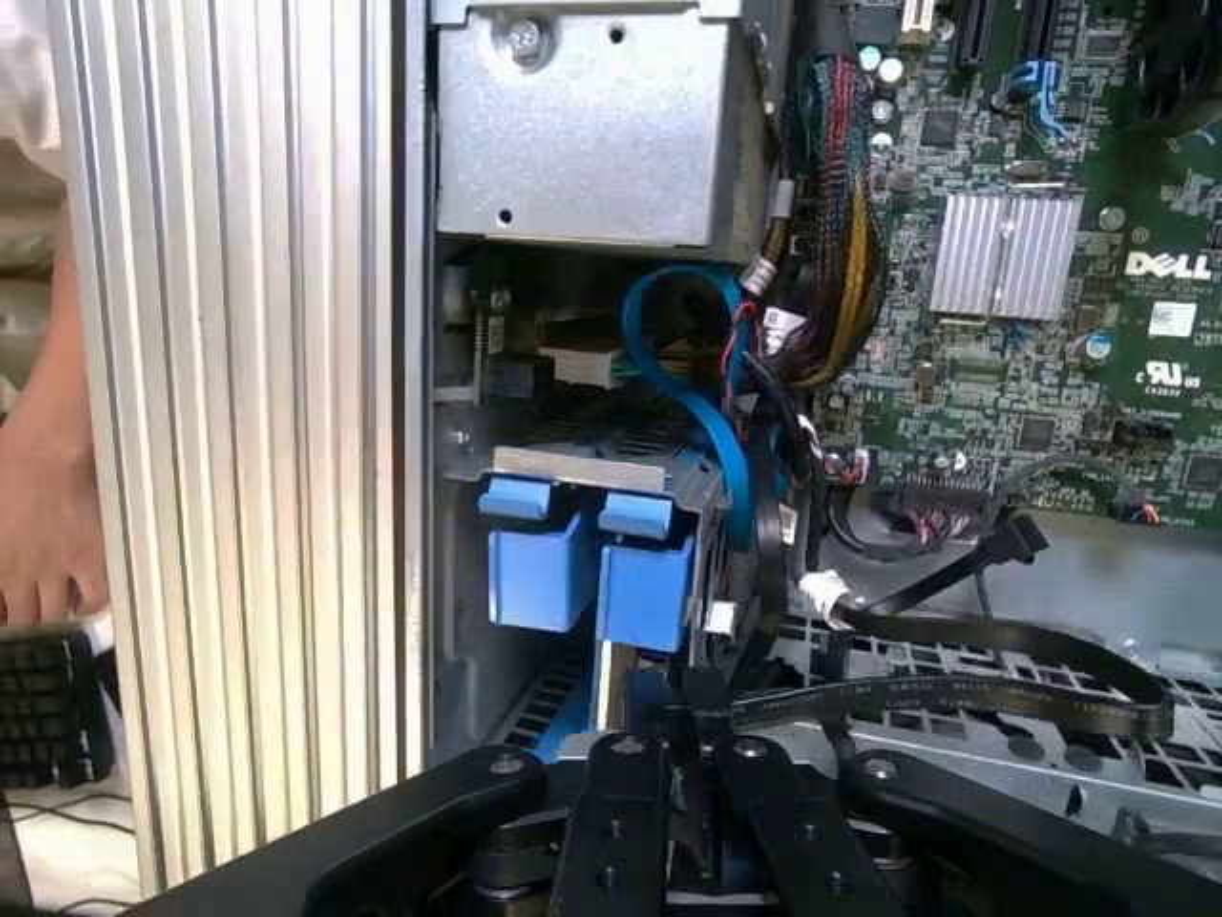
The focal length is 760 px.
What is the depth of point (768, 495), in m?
0.216
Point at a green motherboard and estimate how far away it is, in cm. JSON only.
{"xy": [1032, 251], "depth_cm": 26.0}
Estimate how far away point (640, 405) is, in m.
0.249
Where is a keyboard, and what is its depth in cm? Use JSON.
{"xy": [48, 709], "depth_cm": 58.6}
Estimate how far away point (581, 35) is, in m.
0.154
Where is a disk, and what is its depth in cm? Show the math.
Pixel: (545, 554)
Opposite edges: (544, 533), (544, 629)
Size in the image = 629 - 533 = 96 px
Real size ~ 2.6 cm
Distance from the camera = focal length * real size / size in the image = 760 * 2.6 / 96 = 20.6 cm
